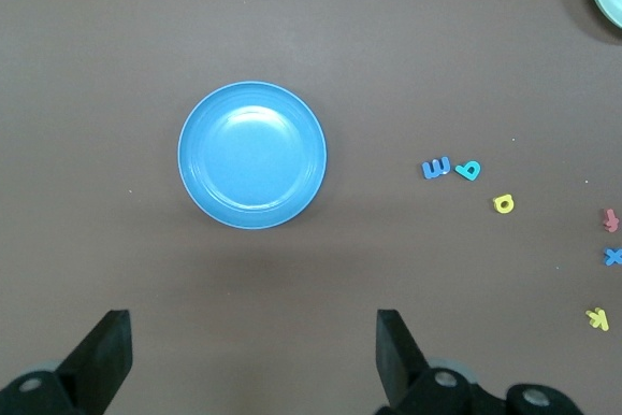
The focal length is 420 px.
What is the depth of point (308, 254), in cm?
59.2
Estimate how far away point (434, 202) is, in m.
0.583
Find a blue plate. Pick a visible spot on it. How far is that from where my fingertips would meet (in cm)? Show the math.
Where the fingertips would meet: pixel (255, 319), depth ≈ 16.4 cm
Blue plate: pixel (252, 143), depth ≈ 56.7 cm
Ahead = object depth - fingertip depth = 56.7 - 16.4 = 40.3 cm
Right of the fingertips ≈ -2.9 cm
Down from the fingertips ≈ -8.7 cm
Distance = √(ahead² + right² + down²) = √(40.3² + (-2.9)² + (-8.7)²) = 41.3 cm
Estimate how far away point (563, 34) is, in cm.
55.7
